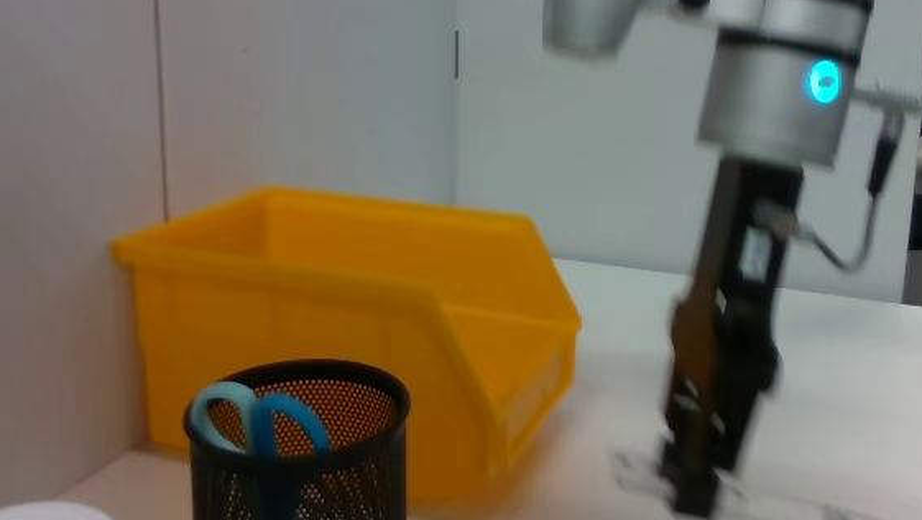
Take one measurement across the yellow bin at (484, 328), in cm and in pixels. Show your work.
Physical span ≈ 23.8 cm
Edge pixels: (138, 322), (573, 369)
Span in the image = √((573 - 138)² + (369 - 322)²) = 438 px
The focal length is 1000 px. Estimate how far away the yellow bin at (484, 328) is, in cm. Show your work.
Distance from the camera = focal length × physical span / span in the image = 1000 × 23.8 / 438 = 54.3 cm
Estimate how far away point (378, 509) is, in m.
0.364
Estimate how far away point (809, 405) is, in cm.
62.7
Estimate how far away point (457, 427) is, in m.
0.477
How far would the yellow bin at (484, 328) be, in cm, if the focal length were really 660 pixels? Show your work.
Distance from the camera = focal length × physical span / span in the image = 660 × 23.8 / 438 = 35.9 cm
